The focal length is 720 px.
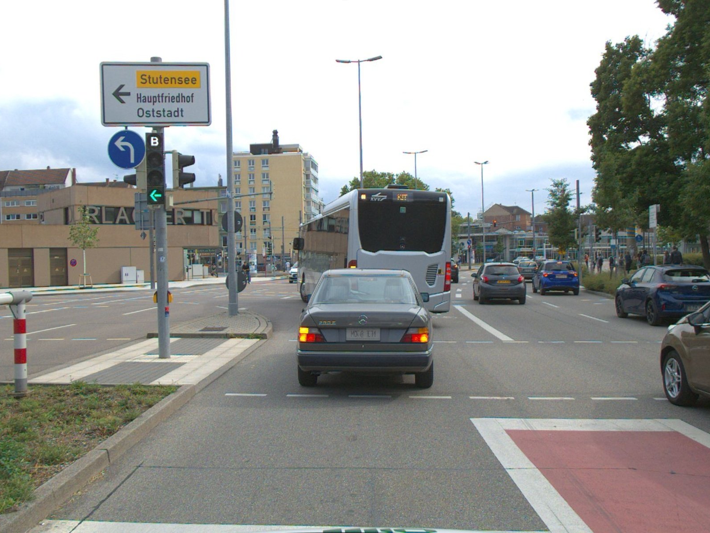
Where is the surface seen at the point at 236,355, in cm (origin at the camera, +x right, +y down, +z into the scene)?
(-199, 142, 1205)

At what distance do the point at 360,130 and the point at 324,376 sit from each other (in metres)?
33.2

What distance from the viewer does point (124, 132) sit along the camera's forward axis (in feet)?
37.5

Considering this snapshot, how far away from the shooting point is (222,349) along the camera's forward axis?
12723 mm

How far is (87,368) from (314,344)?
4341 mm

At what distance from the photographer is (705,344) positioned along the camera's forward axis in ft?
24.1

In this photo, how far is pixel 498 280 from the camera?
996 inches

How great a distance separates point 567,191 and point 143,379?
150ft

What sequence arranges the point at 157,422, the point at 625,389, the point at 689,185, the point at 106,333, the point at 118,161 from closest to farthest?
1. the point at 157,422
2. the point at 625,389
3. the point at 118,161
4. the point at 106,333
5. the point at 689,185

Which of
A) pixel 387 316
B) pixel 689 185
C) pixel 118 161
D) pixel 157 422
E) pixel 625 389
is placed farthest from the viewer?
pixel 689 185

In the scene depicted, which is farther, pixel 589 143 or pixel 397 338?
pixel 589 143

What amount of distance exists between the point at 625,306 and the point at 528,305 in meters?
5.02

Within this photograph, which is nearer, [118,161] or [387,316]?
[387,316]

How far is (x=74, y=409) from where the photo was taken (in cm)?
726

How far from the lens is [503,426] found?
6.81 m

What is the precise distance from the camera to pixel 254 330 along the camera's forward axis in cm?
1529

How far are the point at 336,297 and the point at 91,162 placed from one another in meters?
5.23

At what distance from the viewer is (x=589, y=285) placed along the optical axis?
3458cm

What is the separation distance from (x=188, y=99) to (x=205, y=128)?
7.16ft

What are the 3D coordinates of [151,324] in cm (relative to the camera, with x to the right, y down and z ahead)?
(-515, 141, 1805)

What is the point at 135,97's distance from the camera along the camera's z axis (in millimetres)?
11195

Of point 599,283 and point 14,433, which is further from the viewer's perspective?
point 599,283

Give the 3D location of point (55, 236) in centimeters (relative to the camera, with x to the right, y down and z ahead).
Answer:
(-2314, -218, 5484)
